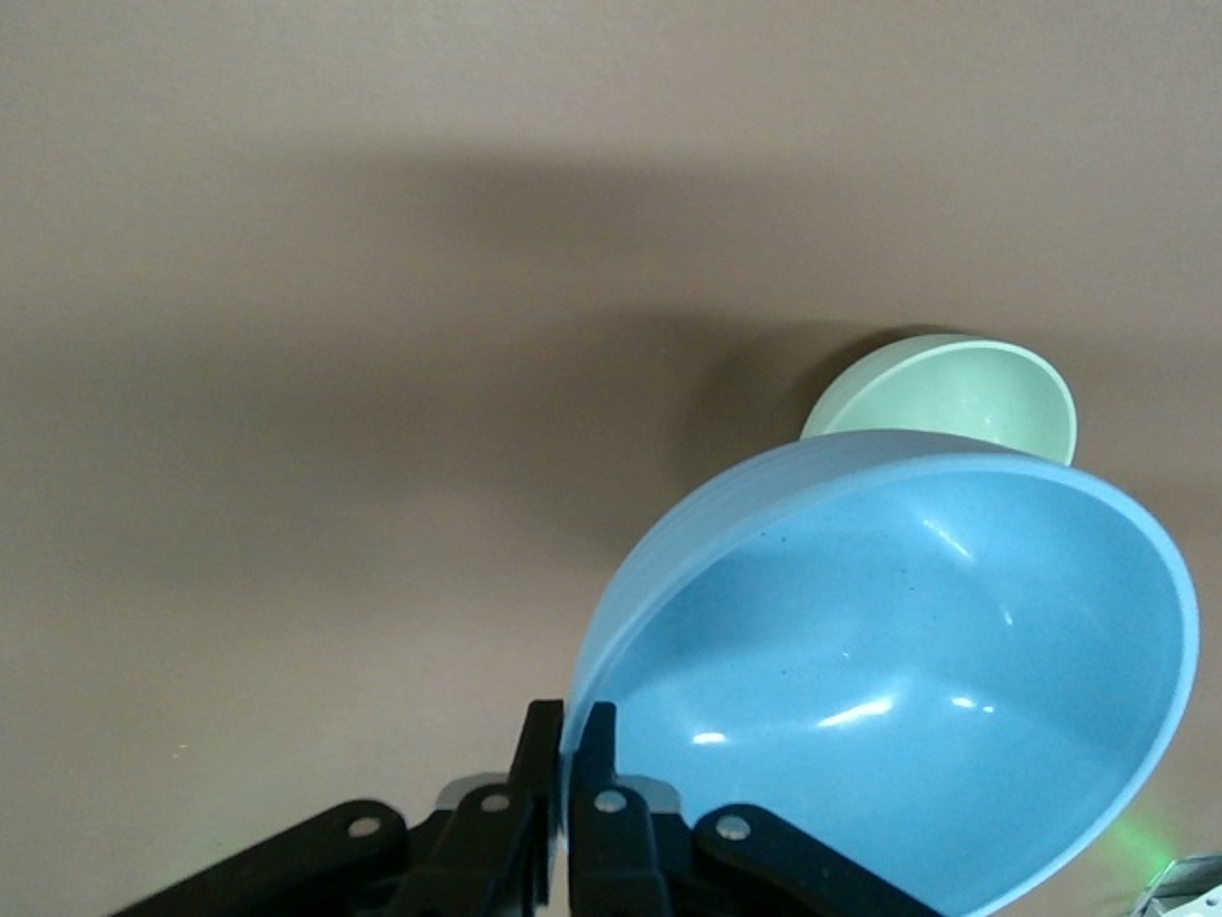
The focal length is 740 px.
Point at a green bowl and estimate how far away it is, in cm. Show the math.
Pixel: (986, 390)
Edge pixels: (834, 382), (1073, 405)
Size in pixels = √((1073 − 834)² + (405 − 382)²) = 240 px
Real size ≈ 11.0 cm
Distance from the camera = focal length × real size ÷ size in pixels = 740 × 11.0 ÷ 240 = 33.9 cm
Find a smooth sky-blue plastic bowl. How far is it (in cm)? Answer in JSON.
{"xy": [913, 644], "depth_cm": 18.3}
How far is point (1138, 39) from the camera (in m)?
0.315
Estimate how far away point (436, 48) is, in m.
0.276
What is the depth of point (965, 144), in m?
0.325
